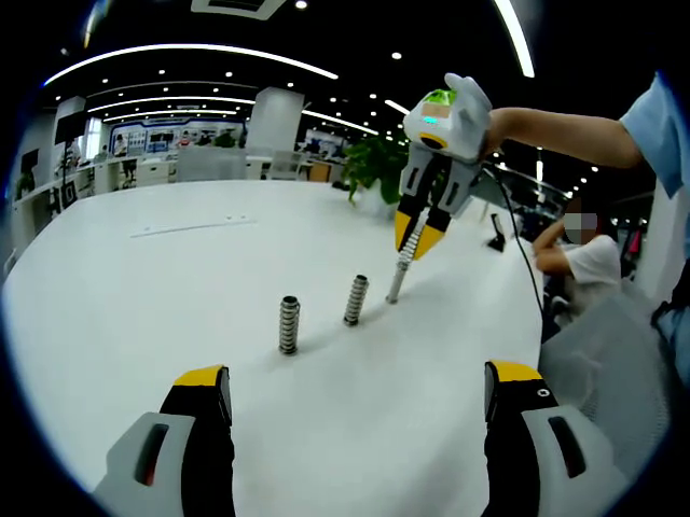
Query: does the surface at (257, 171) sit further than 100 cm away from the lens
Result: Yes
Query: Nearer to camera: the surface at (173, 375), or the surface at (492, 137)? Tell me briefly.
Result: The surface at (173, 375).
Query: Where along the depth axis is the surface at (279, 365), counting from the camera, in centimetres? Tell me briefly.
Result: Maybe 17.6 cm.
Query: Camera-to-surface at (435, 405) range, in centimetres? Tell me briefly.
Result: The surface at (435, 405) sits about 16.4 cm away.
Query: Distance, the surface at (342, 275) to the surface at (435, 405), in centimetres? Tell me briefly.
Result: About 23.0 cm, straight-line.
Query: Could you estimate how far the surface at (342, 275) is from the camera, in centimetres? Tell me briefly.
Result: 34.7 cm.
